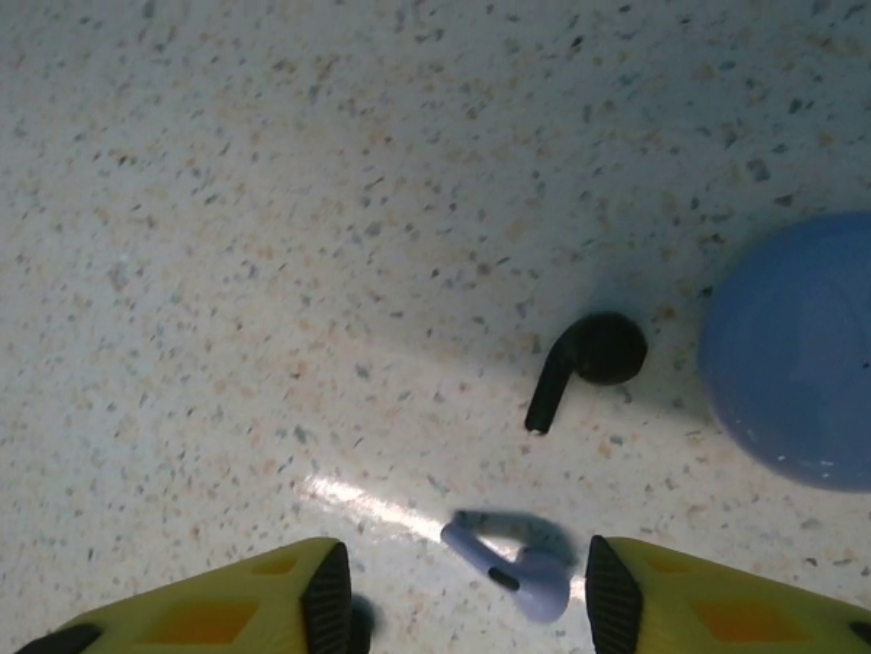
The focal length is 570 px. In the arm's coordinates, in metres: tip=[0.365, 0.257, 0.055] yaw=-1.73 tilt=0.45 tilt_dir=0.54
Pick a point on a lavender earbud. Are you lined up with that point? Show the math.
Lavender earbud: at (516, 567)
Spot straight below the gripper: (522, 478)
Error right in the picture ~ 0.000 m
Error up in the picture ~ -0.017 m
Picture right, in the arm's axes = (cos(yaw), sin(yaw)) = (cos(-1.73), sin(-1.73)) = (-0.159, -0.987)
Picture up, in the arm's axes = (-sin(yaw), cos(yaw)) = (0.987, -0.159)
Move = error right * picture right + error up * picture up = 0.000 * (-0.159, -0.987) + (-0.017) * (0.987, -0.159) = (-0.017, 0.003) m
Goal = tip + move = (0.365, 0.257) + (-0.017, 0.003) = (0.348, 0.260) m
Length of the move = sqrt((-0.017)**2 + 0.003**2) = 0.017 m
Lined up (within 0.02 m)? 0.017 < 0.02, so yes
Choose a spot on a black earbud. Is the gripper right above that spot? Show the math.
Black earbud: at (590, 364)
Spot straight below the gripper: (522, 478)
Error right in the picture ~ 0.015 m
Error up in the picture ~ 0.030 m
Picture right, in the arm's axes = (cos(yaw), sin(yaw)) = (cos(-1.73), sin(-1.73)) = (-0.159, -0.987)
Picture up, in the arm's axes = (-sin(yaw), cos(yaw)) = (0.987, -0.159)
Move = error right * picture right + error up * picture up = 0.015 * (-0.159, -0.987) + 0.030 * (0.987, -0.159) = (0.027, -0.020) m
Goal = tip + move = (0.365, 0.257) + (0.027, -0.020) = (0.392, 0.237) m
Length of the move = sqrt(0.027**2 + (-0.020)**2) = 0.034 m
Lined up (within 0.02 m)? 0.034 >= 0.02, so no
